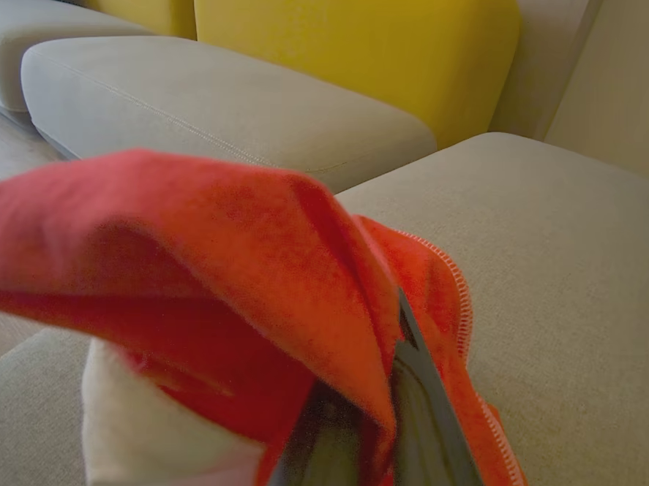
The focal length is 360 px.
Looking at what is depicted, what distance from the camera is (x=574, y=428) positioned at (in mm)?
182

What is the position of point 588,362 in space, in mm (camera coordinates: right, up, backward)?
(174, -80, -218)

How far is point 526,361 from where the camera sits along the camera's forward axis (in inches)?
8.42

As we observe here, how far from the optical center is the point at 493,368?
20.9cm

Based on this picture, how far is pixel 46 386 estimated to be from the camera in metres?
0.204

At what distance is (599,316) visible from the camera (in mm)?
251

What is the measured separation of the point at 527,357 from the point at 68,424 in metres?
0.255

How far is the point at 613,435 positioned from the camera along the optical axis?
181 mm

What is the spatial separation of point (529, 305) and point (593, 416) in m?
0.083

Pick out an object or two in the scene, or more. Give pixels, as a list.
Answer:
- grey seat (565, 267)

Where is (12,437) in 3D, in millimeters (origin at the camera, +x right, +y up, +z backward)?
(-150, -94, -189)

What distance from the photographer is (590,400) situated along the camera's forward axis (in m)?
0.196

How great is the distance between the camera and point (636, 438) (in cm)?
18.0
